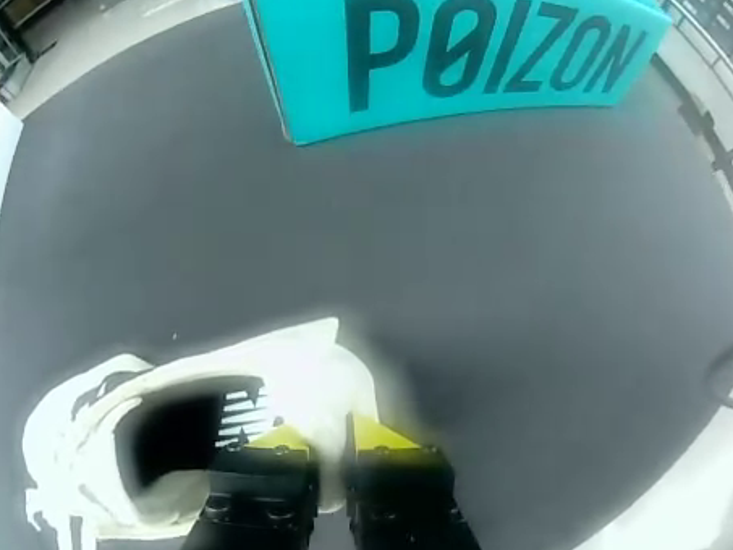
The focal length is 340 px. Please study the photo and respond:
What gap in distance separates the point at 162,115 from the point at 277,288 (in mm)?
230

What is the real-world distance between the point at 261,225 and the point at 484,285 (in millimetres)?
167

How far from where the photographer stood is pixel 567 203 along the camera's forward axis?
258mm

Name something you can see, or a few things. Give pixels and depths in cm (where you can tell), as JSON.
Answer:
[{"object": "shoe", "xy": [164, 401]}, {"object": "box", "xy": [479, 50], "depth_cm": 20.5}]

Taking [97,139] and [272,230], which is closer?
[272,230]

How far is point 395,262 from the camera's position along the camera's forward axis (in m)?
0.236

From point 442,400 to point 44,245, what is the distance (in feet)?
1.302

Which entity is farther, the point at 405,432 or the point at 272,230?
the point at 272,230

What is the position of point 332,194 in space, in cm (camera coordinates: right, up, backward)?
(-2.5, 6.0, -25.0)

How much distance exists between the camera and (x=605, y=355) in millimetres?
222

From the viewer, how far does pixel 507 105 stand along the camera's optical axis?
27.7 cm

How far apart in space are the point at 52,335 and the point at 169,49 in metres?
0.363

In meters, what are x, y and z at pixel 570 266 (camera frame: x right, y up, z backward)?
(0.166, 0.009, -0.242)

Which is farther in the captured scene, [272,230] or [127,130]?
[127,130]

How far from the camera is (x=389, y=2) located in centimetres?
15.3

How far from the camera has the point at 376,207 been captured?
248 millimetres

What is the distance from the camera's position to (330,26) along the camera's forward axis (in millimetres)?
161

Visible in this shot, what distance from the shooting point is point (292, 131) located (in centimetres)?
24.5
